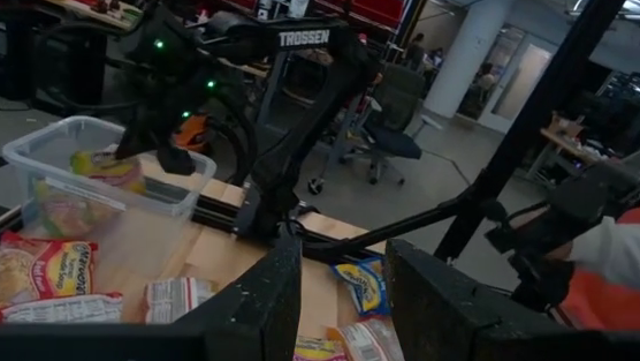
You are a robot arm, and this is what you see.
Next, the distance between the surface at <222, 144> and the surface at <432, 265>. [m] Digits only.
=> 2.95
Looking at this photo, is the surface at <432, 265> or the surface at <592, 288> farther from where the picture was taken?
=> surface at <592, 288>
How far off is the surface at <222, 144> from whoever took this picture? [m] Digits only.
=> 2.91
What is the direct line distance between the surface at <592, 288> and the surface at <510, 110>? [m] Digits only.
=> 3.60
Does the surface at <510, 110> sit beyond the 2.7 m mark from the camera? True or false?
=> True.
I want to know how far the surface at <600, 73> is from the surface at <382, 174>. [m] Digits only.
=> 3.70
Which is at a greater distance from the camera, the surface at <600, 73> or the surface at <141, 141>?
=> surface at <600, 73>
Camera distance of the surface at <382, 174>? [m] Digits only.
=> 3.82
